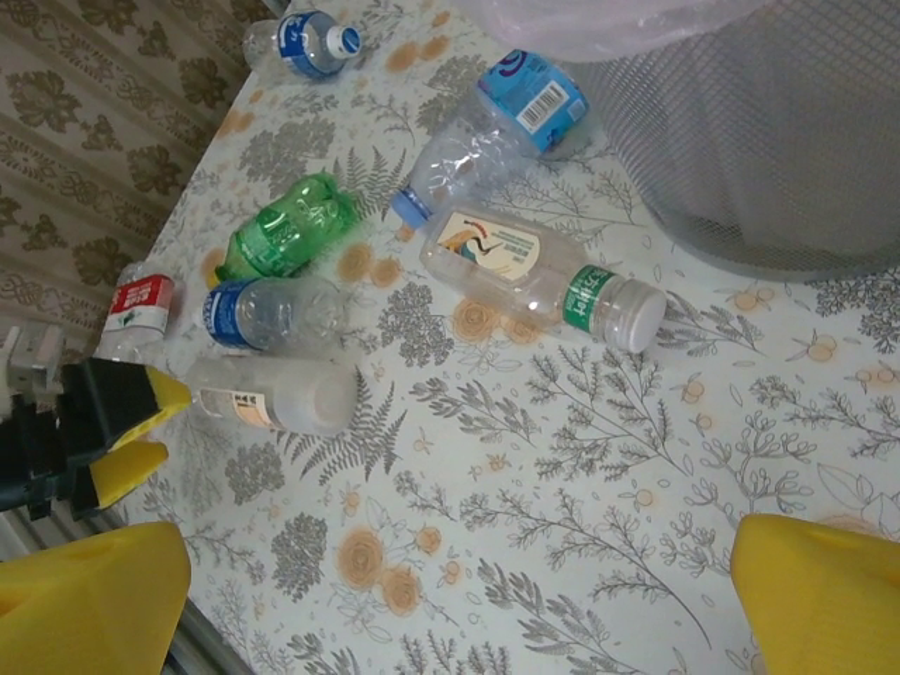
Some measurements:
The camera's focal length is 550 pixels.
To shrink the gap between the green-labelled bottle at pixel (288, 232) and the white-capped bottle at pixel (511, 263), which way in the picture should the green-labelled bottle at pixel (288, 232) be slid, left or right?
right
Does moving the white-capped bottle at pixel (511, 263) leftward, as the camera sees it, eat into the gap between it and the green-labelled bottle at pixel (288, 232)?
yes
